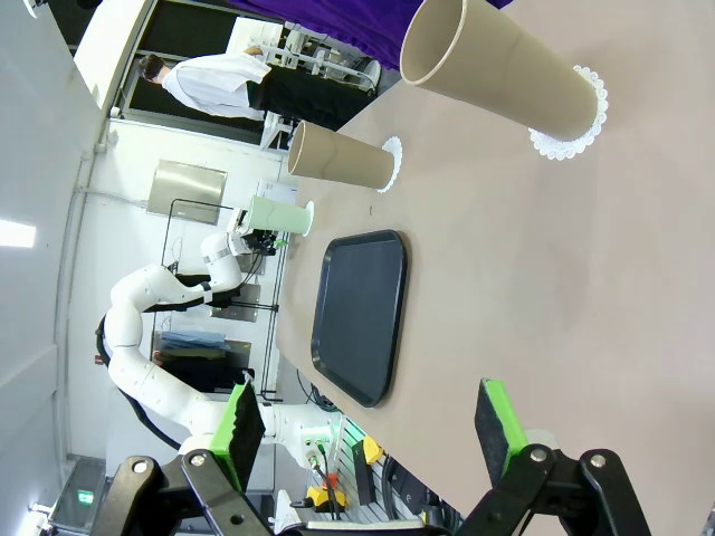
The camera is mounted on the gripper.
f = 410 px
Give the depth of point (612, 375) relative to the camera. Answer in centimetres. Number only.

25.3

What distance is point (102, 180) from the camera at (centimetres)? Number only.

374.9

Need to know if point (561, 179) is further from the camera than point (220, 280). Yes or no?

No.

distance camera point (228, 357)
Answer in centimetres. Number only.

411.8

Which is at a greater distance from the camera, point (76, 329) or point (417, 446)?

point (76, 329)

